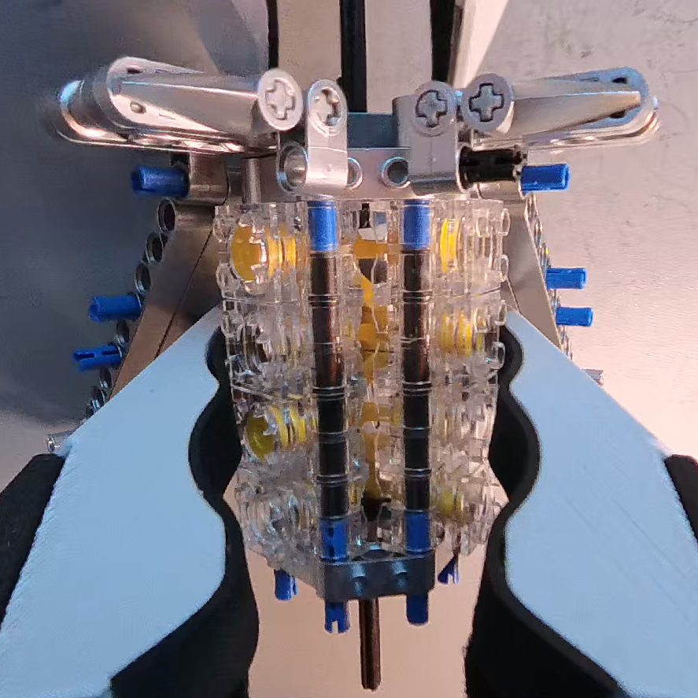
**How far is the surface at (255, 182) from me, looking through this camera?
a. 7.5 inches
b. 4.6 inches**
b

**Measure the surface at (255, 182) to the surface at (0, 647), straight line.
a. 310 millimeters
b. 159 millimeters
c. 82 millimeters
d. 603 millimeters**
c

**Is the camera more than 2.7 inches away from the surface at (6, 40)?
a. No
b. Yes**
b

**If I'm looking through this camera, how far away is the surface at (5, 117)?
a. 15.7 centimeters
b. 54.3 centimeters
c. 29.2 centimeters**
a

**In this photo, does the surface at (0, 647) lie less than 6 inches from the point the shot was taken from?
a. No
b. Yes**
b

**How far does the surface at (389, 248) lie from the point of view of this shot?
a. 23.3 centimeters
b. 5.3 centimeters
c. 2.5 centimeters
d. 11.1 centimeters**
d

